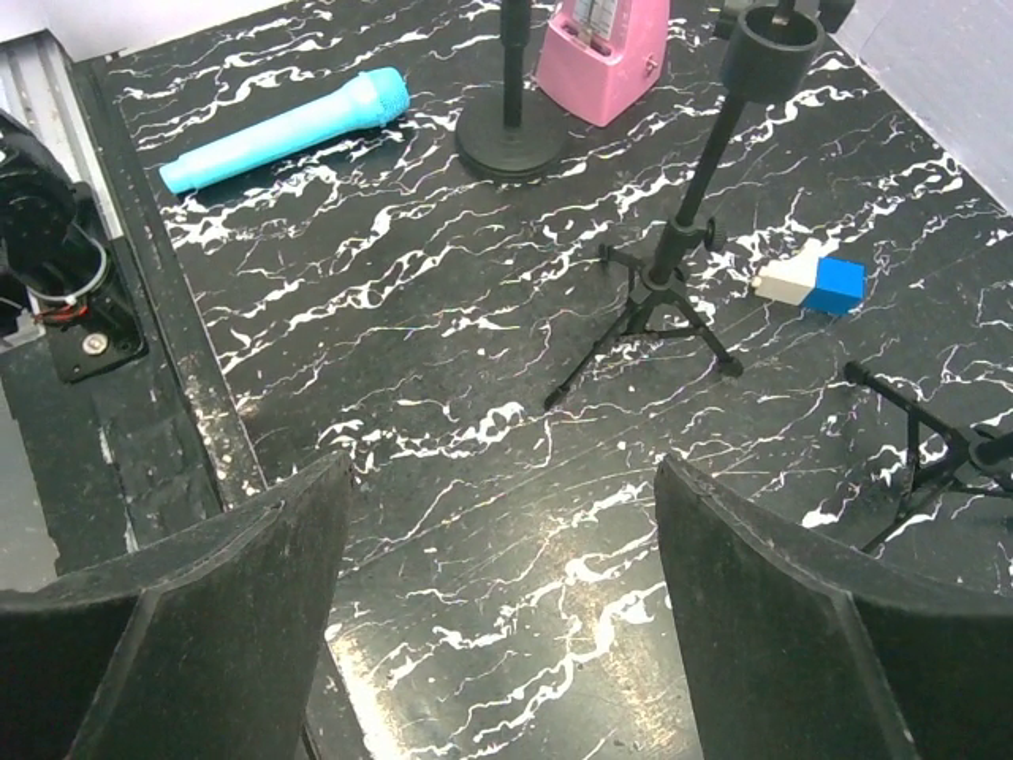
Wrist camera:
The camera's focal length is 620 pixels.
Would a leftward swipe starting at the microphone at (371, 102), as seen by the camera, head toward the small white-and-blue block at (839, 292)?
[a] yes
[b] no
=> [b]
With scissors working down from the picture's top, which of the small white-and-blue block at (839, 292) or the microphone at (371, 102) do they reach first?
[a] the small white-and-blue block
[b] the microphone
=> [b]
Suppose someone rolled the microphone at (371, 102) directly at the small white-and-blue block at (839, 292). Would it head toward the left or right of the photo?
[a] left
[b] right
=> [b]
